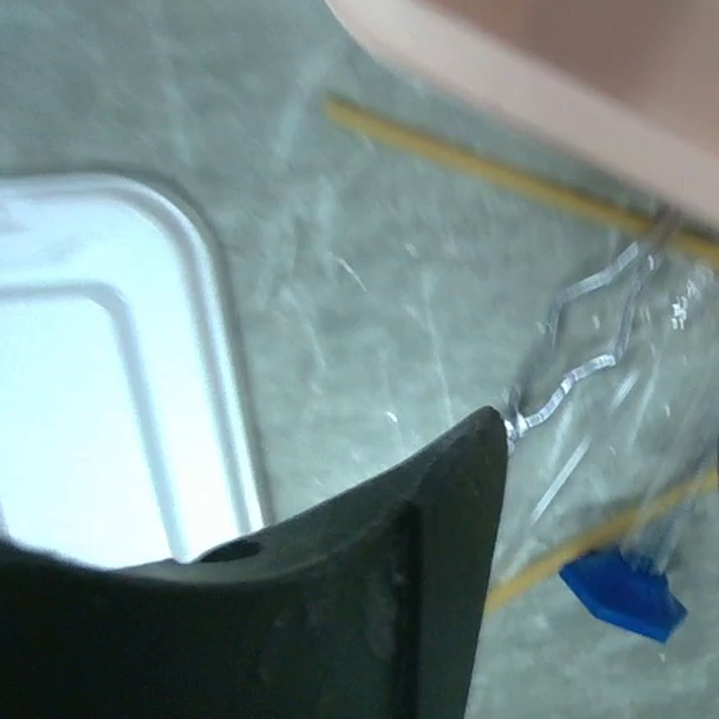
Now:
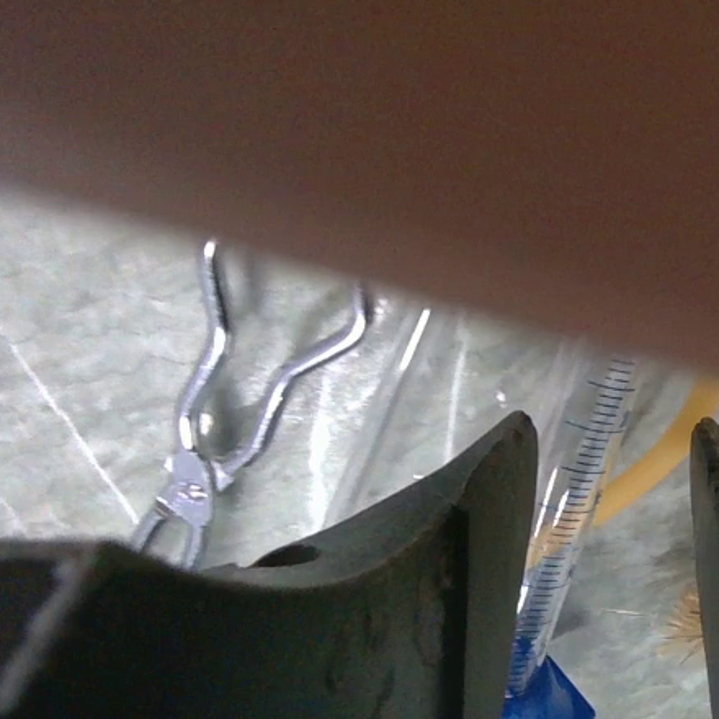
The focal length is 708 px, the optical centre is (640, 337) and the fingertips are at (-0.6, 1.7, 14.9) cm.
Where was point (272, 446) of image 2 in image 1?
[552, 417]
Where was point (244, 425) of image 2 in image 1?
[535, 403]
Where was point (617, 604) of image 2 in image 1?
[706, 558]
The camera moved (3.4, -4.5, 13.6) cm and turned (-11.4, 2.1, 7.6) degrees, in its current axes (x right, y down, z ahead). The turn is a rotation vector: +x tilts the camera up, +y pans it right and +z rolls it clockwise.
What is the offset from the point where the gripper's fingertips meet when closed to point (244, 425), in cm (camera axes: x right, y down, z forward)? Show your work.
In image 1: (535, 403)
Lens distortion: small
With the camera's turn undone = (535, 403) rotated by (11.4, -2.1, -7.6) degrees = (509, 277)
Disparity in x = 509 − 244 = 265 px
Pixels from centre = 509 − 640 = -131 px
Depth = (focal length × move right − pixels from centre × move ahead) ÷ disparity = (708 × 3.4 − (-131) × 13.6) ÷ 265 = (2407.2 − (-1781.6)) ÷ 265 = 4188.8 ÷ 265 = 15.8 cm
Right of the camera = (x − centre x) × depth ÷ focal length = (244 − 640) × 15.8 ÷ 708 = -8.8 cm
Down from the camera = (y − centre y) × depth ÷ focal length = (425 − 337) × 15.8 ÷ 708 = 2.0 cm
Offset = (right, down, depth) − fingertips = (-8.8, 2.0, 15.8) − (-0.6, 1.7, 14.9) = (-8.2, 0.3, 0.9) cm
Is that point where the fingertips would close? no
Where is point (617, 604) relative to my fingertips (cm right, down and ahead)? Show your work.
In image 1: (706, 558)
Lens distortion: small
With the camera's turn undone = (706, 558) rotated by (11.4, -2.1, -7.6) degrees = (696, 402)
Disparity in y = 402 − 604 = -202 px
Pixels from centre = 402 − 337 = 65 px
Depth = (focal length × move down − pixels from centre × move ahead) ÷ disparity = (708 × (-4.5) − 65 × 13.6) ÷ (-202) = (-3186 − 884) ÷ (-202) = -4070 ÷ (-202) = 20.1 cm
Right of the camera = (x − centre x) × depth ÷ focal length = (617 − 640) × 20.1 ÷ 708 = -0.7 cm
Down from the camera = (y − centre y) × depth ÷ focal length = (604 − 337) × 20.1 ÷ 708 = 7.6 cm
Offset = (right, down, depth) − fingertips = (-0.7, 7.6, 20.1) − (-0.6, 1.7, 14.9) = (-0.1, 5.9, 5.2) cm
Is that point where the fingertips would close? no
